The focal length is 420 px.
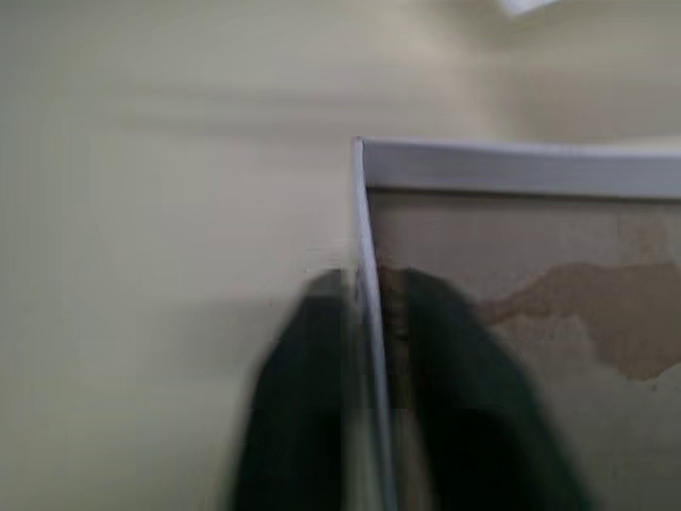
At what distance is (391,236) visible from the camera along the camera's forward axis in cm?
11.0

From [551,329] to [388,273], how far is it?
4.5cm

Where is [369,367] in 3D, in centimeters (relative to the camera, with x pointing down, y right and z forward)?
(2.2, 0.7, 8.1)

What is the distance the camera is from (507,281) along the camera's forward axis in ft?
0.364

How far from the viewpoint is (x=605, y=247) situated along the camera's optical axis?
0.117 metres

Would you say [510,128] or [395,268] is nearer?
[395,268]

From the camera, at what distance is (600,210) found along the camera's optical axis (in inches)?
4.74

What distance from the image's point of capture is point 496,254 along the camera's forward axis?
0.374ft

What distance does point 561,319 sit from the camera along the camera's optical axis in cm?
10.7

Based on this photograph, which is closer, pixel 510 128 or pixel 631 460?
pixel 631 460

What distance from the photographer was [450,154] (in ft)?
0.364

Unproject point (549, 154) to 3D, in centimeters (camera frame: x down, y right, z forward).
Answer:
(-2.7, 5.7, 11.1)

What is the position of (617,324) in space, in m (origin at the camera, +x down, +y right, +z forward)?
(0.018, 0.074, 0.108)

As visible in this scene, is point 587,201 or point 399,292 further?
point 587,201

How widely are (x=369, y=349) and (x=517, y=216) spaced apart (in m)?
0.064

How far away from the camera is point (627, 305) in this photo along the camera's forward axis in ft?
0.364

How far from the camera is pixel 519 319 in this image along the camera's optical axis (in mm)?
106

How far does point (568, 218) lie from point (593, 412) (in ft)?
0.171

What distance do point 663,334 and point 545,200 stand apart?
4.6 cm
